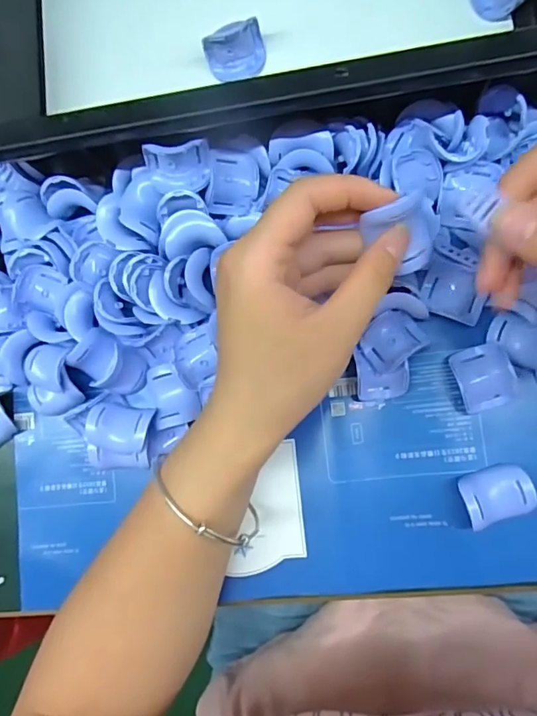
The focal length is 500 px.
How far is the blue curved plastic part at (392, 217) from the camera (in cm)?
23.0
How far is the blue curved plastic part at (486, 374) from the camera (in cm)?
28.9
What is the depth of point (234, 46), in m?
0.30
